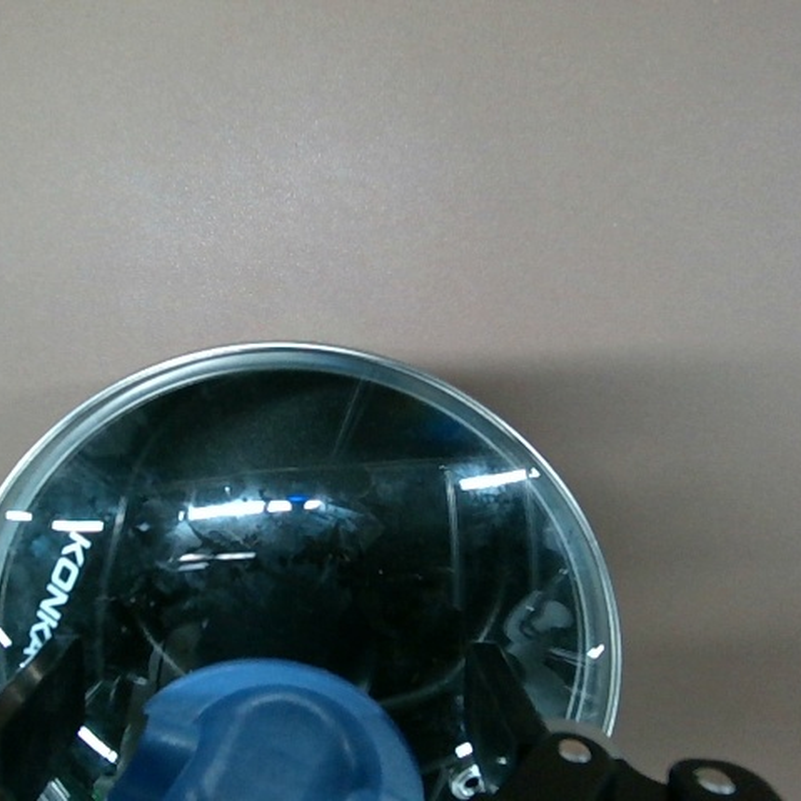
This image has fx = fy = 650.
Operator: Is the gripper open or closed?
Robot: The gripper is open.
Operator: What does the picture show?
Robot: A round glass lid with a blue knob sits on a plain beige-grey surface, with black gripper fingers at the bottom edge.
Operator: whats the distance to the blue knob at <281, 743> from the gripper fingers
Give it in mm.
Robot: approx. 41 millimetres
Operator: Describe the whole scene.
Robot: A round, shiny glass lid with a metal rim and a blue knob fills the lower part of the view, against a plain beige-grey surface. Bright lights reflect in the dark glass, and white lettering is printed near its left side. Black gripper fingers reach in from the bottom on both sides of the knob.
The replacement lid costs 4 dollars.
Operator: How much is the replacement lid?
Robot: 4 dollars
